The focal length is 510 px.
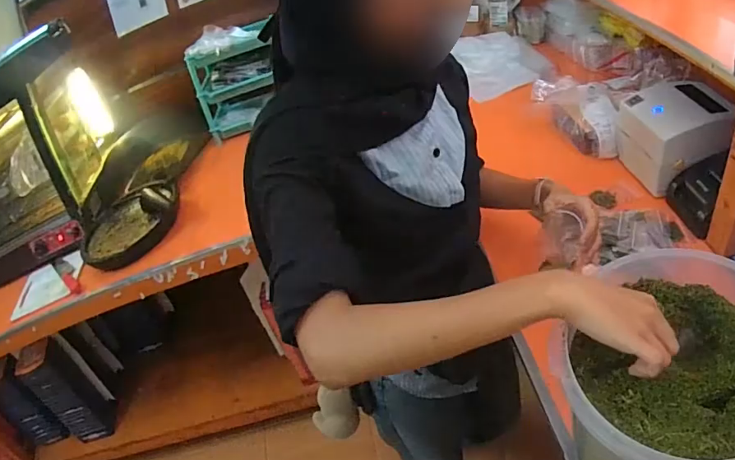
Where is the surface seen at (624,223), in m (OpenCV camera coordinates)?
(0.428, -0.018, 0.776)

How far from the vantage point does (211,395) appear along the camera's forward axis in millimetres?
1665

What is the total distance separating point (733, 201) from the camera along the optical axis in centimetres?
64.2

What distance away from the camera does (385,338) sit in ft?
1.425

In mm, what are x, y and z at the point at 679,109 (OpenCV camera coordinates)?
(557, -248, 799)

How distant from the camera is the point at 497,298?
40.0 cm

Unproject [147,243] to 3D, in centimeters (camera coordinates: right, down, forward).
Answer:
(-63.7, 1.3, 134.6)

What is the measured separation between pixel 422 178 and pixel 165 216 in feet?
3.241

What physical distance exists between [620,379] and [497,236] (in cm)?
48.3

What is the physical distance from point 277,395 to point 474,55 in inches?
47.09

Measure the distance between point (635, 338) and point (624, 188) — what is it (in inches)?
26.88

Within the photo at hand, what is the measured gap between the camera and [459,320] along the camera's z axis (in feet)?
1.334

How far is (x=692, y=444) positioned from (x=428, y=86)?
1.674 ft

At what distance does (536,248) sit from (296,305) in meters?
0.470

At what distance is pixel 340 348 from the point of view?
45.0 centimetres

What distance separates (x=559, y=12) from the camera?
4.792ft

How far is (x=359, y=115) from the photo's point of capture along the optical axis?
1.865 ft

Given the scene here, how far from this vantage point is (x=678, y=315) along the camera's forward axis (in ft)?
1.504
